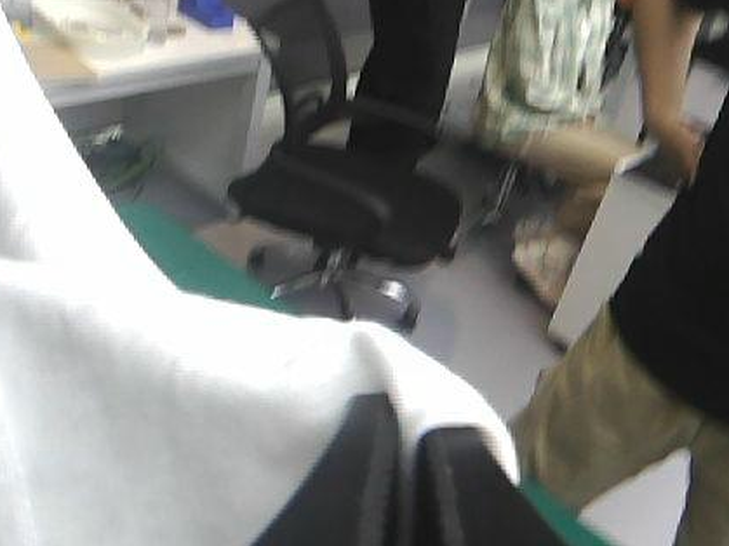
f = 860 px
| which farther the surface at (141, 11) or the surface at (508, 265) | The surface at (508, 265). |
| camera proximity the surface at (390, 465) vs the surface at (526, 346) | The surface at (390, 465). |
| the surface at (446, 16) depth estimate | 2.13 meters. |
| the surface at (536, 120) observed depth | 2.25 meters. |
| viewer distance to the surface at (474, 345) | 2.35 meters. |
